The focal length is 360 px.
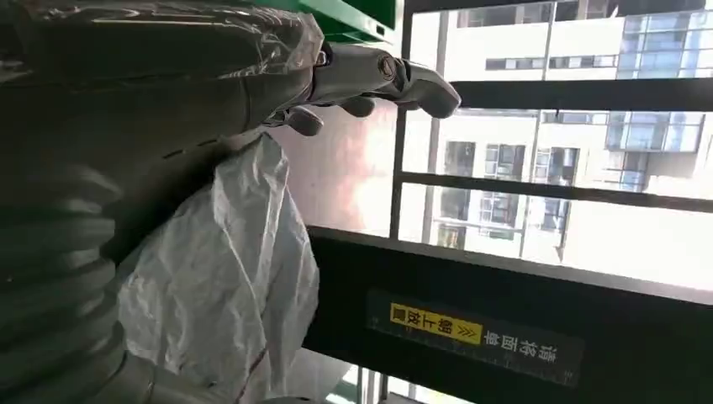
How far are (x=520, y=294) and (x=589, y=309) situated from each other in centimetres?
5.4

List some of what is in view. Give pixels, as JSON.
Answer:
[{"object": "parcel", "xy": [227, 287]}]

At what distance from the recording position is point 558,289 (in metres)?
0.305

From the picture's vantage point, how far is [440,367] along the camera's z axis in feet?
1.183

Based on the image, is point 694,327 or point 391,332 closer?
point 694,327

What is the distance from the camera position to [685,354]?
27.4 cm

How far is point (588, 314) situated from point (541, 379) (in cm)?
7.5

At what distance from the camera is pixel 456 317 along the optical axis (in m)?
0.346

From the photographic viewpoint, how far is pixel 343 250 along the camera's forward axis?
0.390 m

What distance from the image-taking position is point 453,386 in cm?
35.8

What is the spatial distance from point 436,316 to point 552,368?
0.355 ft

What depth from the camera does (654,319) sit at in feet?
0.915

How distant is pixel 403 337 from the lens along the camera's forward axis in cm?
37.3

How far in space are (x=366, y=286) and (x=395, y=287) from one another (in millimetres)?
33

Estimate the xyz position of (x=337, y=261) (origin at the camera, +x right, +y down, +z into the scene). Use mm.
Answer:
(-27, 63, 395)

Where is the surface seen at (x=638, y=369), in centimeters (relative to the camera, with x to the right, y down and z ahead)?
(22.3, 13.4, 28.8)
